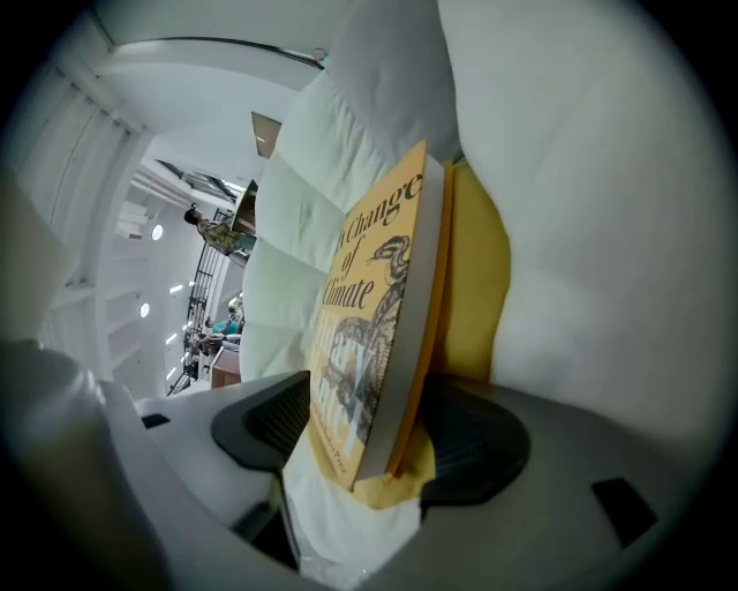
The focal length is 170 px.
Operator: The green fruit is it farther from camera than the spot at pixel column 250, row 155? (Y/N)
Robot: can't see any green fruit
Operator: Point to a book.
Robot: column 375, row 336
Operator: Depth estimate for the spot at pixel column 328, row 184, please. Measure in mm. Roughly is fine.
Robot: ~316mm
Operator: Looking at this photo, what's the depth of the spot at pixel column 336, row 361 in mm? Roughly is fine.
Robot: ~112mm
